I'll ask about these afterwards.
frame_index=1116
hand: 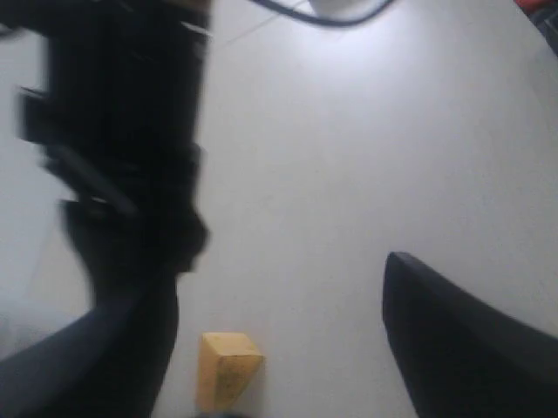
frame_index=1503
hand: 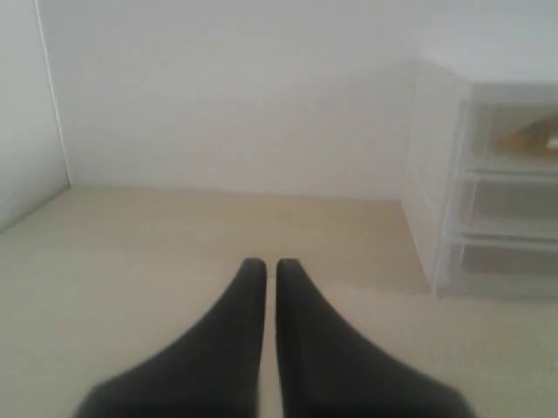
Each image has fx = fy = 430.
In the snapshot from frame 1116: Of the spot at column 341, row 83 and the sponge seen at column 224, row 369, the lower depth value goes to the sponge seen at column 224, row 369.
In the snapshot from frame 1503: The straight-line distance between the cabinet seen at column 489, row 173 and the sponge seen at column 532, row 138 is 0.06 metres.
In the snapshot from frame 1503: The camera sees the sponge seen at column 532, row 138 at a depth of 0.41 metres.
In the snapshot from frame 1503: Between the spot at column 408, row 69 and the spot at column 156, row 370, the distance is 0.58 metres.
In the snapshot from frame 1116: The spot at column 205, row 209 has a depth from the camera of 0.53 metres.
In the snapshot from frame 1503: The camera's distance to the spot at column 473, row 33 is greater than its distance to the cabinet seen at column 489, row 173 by 0.17 metres.
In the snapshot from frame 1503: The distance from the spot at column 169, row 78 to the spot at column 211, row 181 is 0.16 metres.
